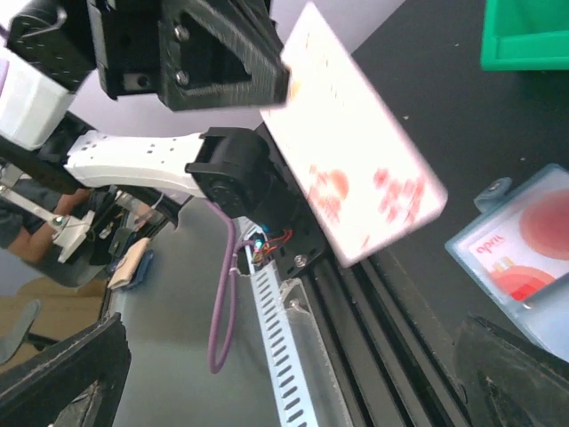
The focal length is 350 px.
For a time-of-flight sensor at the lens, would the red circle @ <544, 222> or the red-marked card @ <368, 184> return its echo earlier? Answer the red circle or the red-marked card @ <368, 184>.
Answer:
the red-marked card
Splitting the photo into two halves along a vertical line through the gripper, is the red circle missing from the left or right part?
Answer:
left
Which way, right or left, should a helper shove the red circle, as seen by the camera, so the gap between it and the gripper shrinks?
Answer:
left
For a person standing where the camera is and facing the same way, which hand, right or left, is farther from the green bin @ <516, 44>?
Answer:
left
